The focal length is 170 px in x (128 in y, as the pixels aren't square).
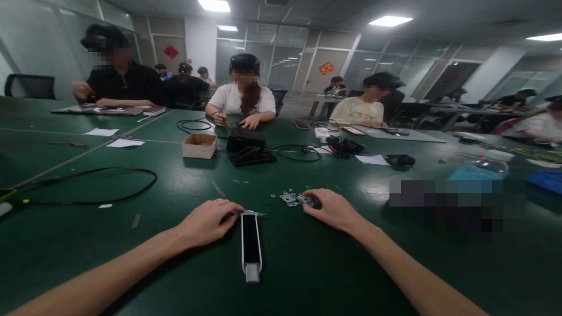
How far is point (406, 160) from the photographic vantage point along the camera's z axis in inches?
30.51

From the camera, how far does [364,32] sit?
4.81 metres

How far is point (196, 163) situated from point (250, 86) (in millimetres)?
812

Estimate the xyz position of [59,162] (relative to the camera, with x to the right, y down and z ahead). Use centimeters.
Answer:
(-61.3, 2.2, 37.3)

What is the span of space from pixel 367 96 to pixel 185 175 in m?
1.43

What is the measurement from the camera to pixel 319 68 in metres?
5.28

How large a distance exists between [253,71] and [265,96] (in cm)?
21.4

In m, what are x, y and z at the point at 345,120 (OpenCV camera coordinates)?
(0.502, -0.413, 1.510)

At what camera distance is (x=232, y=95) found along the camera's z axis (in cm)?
108.3

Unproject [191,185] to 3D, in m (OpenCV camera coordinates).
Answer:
(-0.235, 0.095, 0.429)

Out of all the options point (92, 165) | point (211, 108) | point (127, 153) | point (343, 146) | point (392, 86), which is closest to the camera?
point (92, 165)

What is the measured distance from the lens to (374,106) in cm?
153.5

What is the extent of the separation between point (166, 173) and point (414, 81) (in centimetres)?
975.1

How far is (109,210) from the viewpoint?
0.30m

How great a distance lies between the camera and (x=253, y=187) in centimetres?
47.7

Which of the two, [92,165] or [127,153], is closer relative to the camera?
[92,165]

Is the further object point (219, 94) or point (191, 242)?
point (219, 94)

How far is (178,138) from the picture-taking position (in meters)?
0.69

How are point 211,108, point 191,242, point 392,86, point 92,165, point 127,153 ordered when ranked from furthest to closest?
point 392,86, point 211,108, point 127,153, point 92,165, point 191,242

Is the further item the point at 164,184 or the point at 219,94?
the point at 219,94

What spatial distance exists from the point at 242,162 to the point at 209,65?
16.970 feet

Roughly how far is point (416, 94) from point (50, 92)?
364.79 inches

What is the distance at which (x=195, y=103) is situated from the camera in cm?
240.6
